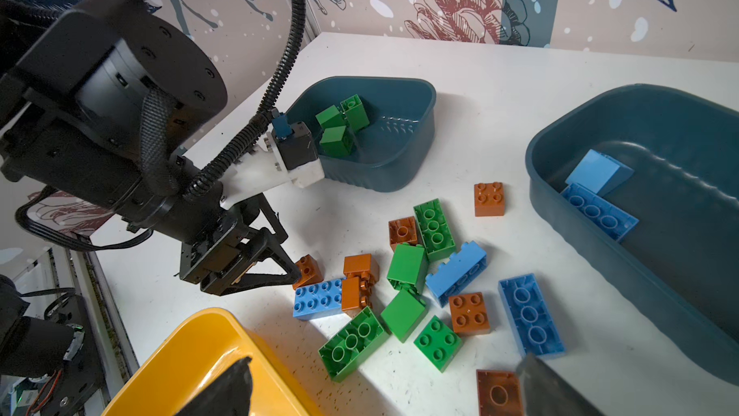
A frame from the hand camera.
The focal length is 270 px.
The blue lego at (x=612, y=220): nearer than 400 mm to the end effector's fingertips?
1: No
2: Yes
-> 2
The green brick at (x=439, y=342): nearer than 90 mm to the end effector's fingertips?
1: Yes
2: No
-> 2
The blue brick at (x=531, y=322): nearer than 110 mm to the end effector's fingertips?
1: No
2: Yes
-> 1
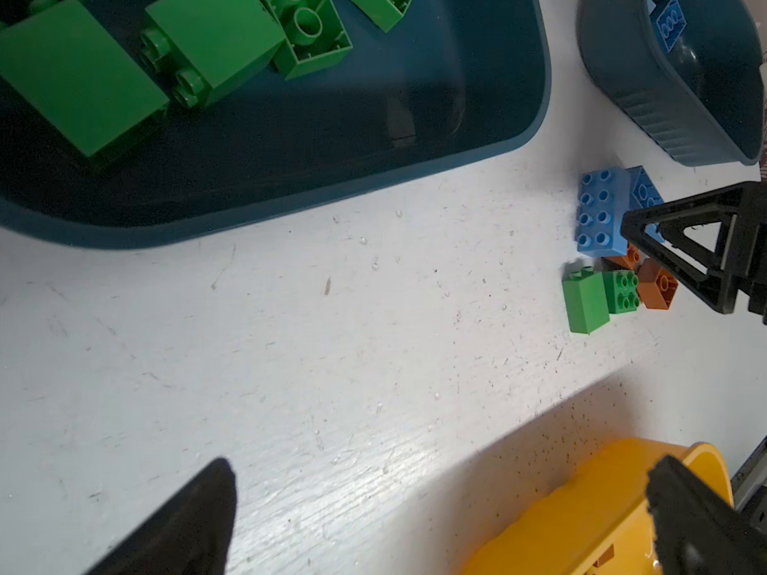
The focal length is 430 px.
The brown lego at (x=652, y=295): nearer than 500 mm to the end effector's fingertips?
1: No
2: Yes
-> 2
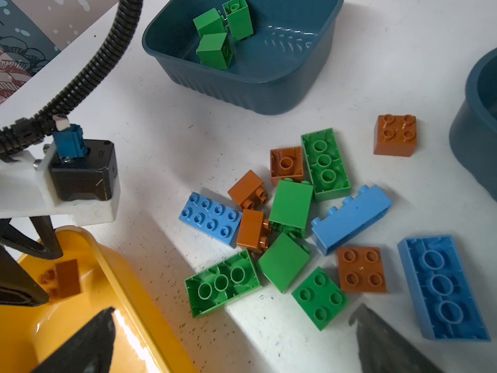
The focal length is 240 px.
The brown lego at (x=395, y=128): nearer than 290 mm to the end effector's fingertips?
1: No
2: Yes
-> 2
